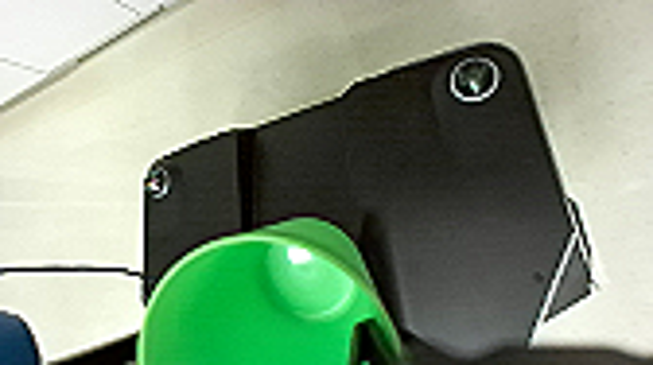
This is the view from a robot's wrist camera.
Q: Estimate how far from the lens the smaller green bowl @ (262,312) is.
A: 0.181 m
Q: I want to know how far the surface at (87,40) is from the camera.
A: 1.047 m
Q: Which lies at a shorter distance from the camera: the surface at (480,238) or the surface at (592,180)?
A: the surface at (480,238)
